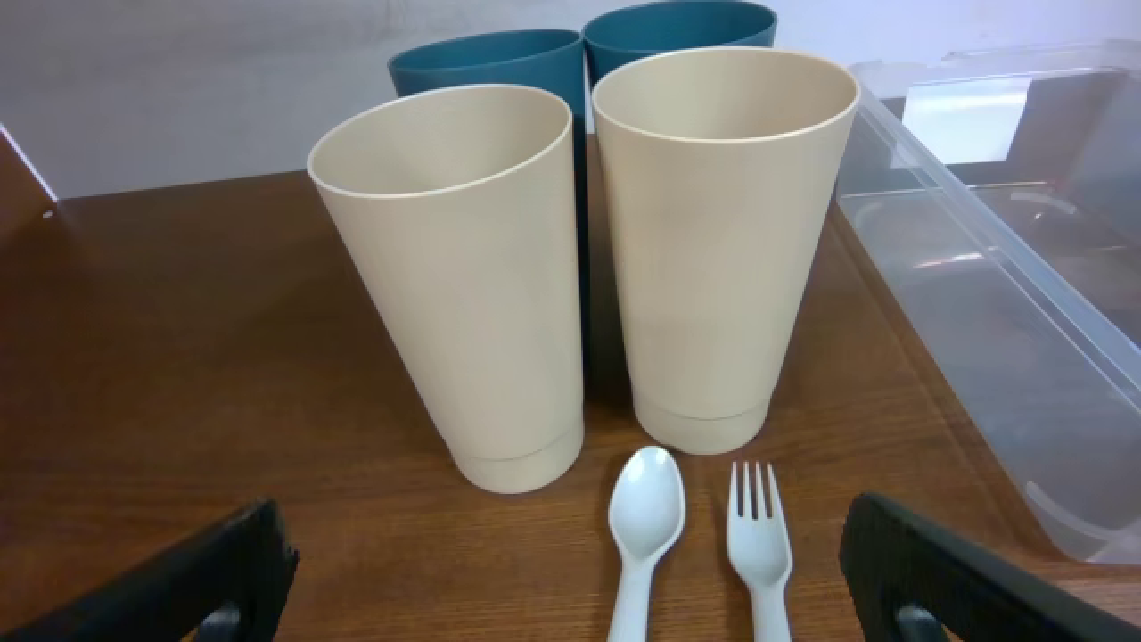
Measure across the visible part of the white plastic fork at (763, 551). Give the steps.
Real span ≈ 2.5 cm
Edge pixels: (729, 557), (789, 547)
Span in pixels = √((789 − 729)² + (557 − 547)²) = 61 px
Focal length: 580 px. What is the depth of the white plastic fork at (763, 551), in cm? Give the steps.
Distance = focal length × real span / span in pixels = 580 × 2.5 / 61 = 23.8 cm
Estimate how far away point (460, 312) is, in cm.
19.5
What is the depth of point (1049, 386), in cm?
20.1
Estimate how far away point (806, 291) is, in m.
0.37
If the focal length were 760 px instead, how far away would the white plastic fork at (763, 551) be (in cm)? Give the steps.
Distance = focal length × real span / span in pixels = 760 × 2.5 / 61 = 31.1 cm
